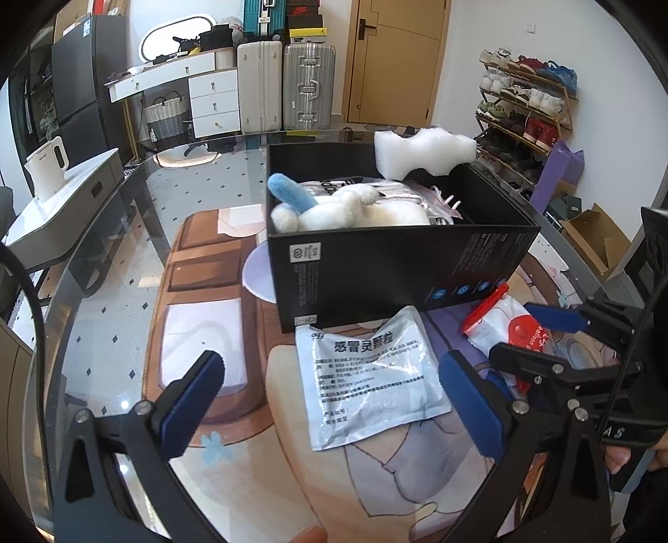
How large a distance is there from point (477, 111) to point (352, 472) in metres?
1.943

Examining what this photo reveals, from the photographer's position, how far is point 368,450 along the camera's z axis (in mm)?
108

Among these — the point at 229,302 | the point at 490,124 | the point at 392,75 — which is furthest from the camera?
the point at 392,75

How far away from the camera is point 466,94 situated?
1.574m

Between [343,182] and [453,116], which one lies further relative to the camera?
[453,116]

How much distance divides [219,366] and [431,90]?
2799 millimetres

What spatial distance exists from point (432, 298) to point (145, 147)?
240.5 cm

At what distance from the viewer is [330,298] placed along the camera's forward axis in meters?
0.134

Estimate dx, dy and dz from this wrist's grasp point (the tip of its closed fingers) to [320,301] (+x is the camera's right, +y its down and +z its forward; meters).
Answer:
(-0.006, -0.022, 0.003)

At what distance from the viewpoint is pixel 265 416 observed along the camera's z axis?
0.117 meters

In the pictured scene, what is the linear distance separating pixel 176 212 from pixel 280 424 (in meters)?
0.250

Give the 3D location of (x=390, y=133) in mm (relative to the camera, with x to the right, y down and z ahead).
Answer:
(46, -114, 175)

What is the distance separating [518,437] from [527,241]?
140mm

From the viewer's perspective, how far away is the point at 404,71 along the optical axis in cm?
172.4

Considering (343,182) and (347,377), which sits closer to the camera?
(347,377)

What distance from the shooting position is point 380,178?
0.683 ft

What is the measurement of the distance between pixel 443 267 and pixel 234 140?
1.504 feet

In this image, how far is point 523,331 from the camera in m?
0.135

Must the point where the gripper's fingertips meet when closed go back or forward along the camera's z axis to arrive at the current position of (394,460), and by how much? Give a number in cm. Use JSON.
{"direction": "back", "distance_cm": 2.6}

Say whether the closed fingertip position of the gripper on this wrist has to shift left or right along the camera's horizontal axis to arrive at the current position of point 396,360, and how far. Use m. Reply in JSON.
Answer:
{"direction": "right", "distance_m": 0.036}

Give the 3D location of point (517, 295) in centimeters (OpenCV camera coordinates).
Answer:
(16.7, 1.6, 18.8)

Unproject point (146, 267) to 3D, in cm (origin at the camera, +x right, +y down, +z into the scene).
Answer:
(-16.6, -1.0, 18.5)

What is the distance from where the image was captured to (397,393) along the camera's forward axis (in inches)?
4.85

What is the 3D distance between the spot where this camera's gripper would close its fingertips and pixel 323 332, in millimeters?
11

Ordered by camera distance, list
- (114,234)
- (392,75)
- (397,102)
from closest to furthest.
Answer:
(114,234) < (392,75) < (397,102)

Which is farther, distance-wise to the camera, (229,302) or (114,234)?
(114,234)

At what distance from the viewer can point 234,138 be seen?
1.376 ft
